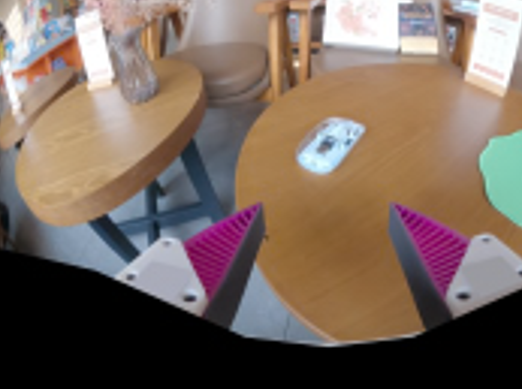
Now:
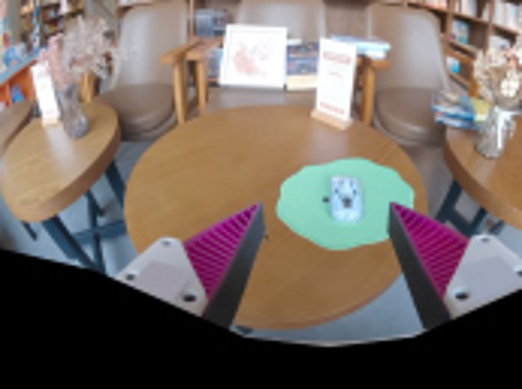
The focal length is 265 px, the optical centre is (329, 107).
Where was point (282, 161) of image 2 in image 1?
[461, 130]
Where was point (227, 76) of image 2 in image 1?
[331, 34]
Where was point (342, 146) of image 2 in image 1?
[511, 115]
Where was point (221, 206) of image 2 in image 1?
[414, 196]
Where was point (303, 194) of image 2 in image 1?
[504, 173]
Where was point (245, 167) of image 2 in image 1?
[423, 138]
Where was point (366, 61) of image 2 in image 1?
hidden
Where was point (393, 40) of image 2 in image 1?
hidden
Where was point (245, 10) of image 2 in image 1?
out of view
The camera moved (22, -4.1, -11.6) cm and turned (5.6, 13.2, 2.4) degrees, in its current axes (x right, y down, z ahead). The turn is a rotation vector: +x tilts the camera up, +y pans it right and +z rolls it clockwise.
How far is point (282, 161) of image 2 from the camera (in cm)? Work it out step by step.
Same point in image 1: (461, 130)
Lens distortion: too large to triangulate
Depth by eye ~ 53.7 cm
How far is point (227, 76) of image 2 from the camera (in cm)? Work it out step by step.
Same point in image 1: (331, 34)
Lens distortion: too large to triangulate
Depth by eye ~ 110.9 cm
